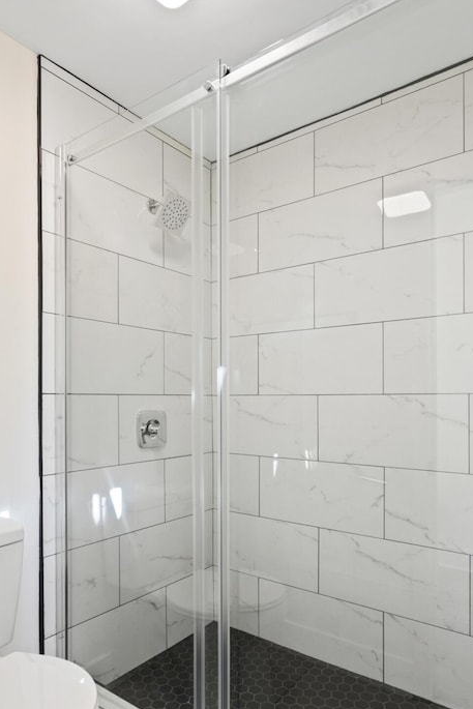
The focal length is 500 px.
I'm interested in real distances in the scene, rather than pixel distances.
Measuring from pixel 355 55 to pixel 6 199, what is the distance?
120cm

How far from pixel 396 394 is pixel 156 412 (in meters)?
0.78

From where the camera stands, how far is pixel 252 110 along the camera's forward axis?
60.9 inches

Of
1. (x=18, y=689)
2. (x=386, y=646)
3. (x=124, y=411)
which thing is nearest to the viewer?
(x=18, y=689)

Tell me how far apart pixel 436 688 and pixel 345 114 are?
1.78m

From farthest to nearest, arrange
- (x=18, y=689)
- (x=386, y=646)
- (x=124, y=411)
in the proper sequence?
(x=124, y=411) → (x=386, y=646) → (x=18, y=689)

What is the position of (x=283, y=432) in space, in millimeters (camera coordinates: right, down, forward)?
(148, 251, 1568)

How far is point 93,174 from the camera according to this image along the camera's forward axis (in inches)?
74.4

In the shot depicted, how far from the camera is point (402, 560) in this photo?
4.80ft

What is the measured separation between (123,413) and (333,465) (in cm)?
76

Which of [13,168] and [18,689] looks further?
[13,168]

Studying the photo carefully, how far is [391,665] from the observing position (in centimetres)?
144

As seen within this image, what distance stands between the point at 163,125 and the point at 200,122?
209mm

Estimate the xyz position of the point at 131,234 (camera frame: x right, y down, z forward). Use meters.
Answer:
(-0.37, -0.42, 1.80)

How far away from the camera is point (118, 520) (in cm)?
176

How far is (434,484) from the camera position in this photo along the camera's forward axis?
4.67ft

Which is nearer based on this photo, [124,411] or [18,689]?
[18,689]

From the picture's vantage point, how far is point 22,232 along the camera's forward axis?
1.78 metres

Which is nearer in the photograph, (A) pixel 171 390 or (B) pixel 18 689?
(B) pixel 18 689

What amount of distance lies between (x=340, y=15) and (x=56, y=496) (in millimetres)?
1741

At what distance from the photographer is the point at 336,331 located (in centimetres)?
159

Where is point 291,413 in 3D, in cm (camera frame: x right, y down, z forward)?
(18, 19, 158)

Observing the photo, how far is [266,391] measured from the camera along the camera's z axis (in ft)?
5.15
